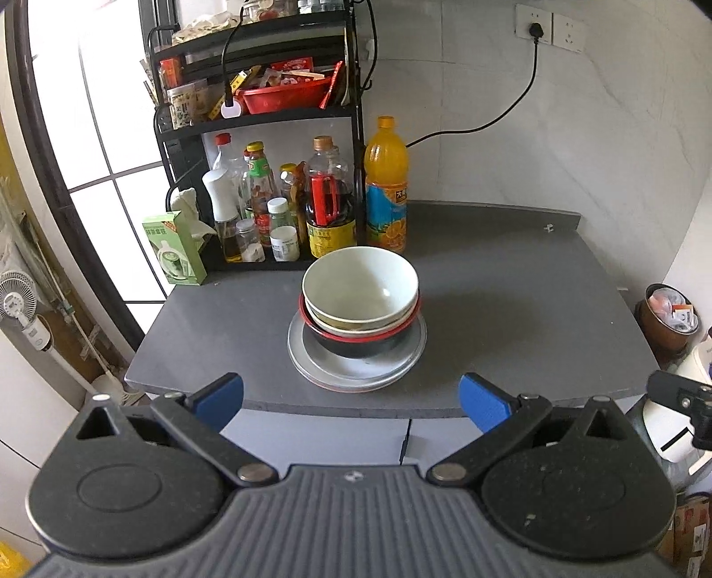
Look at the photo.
Give the pixel coordinates of an orange juice bottle. Answer: 386,187
